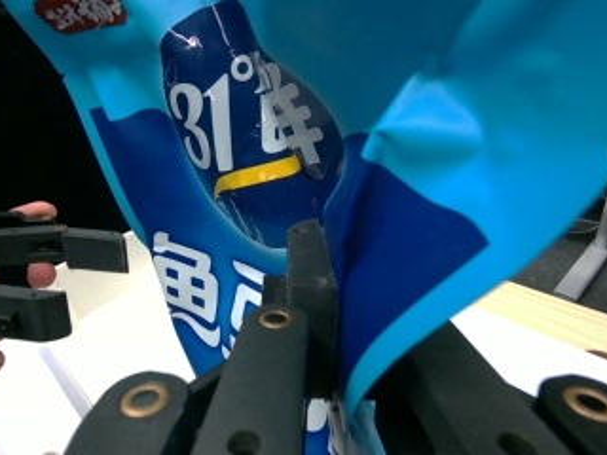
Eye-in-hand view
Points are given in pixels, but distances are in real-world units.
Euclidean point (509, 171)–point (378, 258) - 0.025 m
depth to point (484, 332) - 0.430 m
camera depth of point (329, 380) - 0.081 m
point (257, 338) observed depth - 0.065 m
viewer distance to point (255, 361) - 0.060 m
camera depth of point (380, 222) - 0.068 m
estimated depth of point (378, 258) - 0.068 m
